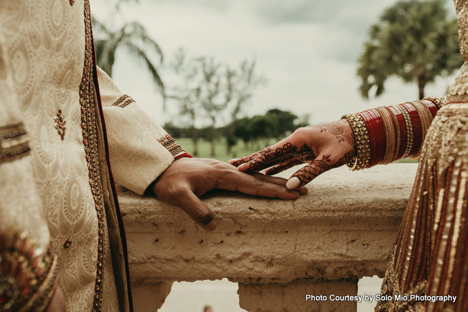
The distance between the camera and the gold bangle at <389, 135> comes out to 15.4 inches.
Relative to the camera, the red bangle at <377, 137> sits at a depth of 15.3 inches.
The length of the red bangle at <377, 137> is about 2.6 inches.
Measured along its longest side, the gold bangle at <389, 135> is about 2.7 inches.
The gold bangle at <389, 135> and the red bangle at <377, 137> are 0.6 inches apart.
